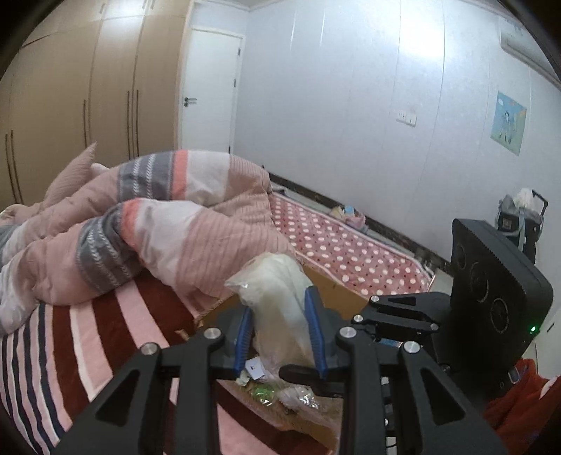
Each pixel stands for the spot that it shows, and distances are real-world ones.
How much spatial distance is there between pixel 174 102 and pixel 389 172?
2080 mm

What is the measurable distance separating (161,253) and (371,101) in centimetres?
193.0

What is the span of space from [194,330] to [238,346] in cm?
34.9

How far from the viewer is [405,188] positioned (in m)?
1.58

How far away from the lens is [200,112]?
89.99 inches

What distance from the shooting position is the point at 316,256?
1.938ft

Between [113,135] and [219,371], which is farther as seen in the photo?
[113,135]

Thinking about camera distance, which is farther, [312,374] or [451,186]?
[451,186]

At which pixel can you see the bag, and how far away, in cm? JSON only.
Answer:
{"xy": [281, 301], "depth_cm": 10.1}

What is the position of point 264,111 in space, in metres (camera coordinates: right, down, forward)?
(-0.190, -1.548, 2.319)

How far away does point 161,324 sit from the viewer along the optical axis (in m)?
0.35

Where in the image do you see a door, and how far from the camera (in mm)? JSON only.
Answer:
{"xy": [210, 91], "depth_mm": 2207}

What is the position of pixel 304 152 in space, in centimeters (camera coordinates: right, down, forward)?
(27.1, -90.4, 217.9)

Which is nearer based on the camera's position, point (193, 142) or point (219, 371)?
point (219, 371)

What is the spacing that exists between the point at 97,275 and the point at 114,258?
0.06 meters

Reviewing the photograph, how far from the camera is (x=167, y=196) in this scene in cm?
53.7

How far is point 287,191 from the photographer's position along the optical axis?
238.5 centimetres

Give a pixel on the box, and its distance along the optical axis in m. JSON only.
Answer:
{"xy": [337, 294], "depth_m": 0.280}

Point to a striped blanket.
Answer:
[70,336]

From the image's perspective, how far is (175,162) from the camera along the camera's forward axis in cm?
55.0

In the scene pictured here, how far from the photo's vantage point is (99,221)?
34.3 cm

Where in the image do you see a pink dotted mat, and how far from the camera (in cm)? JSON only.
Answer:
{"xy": [344, 252], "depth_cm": 62.2}
